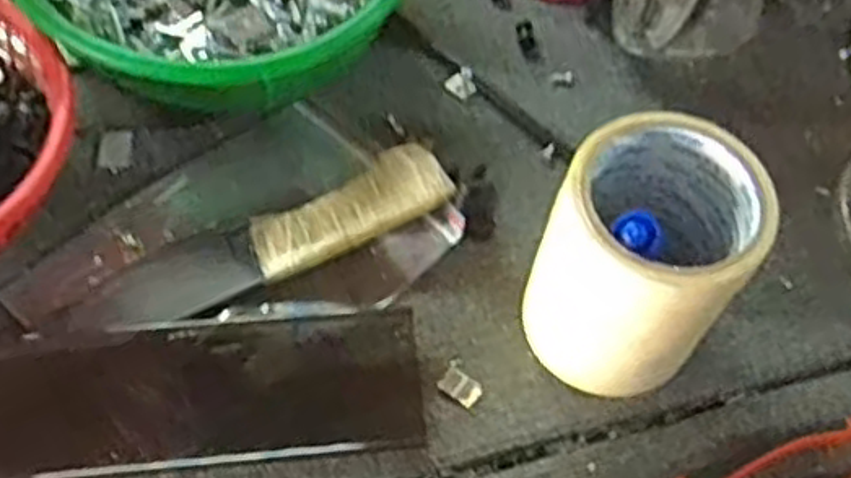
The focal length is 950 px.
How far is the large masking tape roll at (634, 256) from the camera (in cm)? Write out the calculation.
Endpoints: (727, 131), (546, 372)
Actual span ~ 14.7 cm
Apparent span = sqrt((727 - 546)**2 + (372 - 131)**2) = 301 px
Depth = focal length * actual span / apparent span = 950 * 14.7 / 301 = 46.4 cm
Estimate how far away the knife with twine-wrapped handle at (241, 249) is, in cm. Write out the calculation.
Endpoints: (64, 329), (440, 165)
Actual span ~ 22.0 cm
Apparent span = sqrt((440 - 64)**2 + (329 - 165)**2) = 410 px
Depth = focal length * actual span / apparent span = 950 * 22.0 / 410 = 51.0 cm
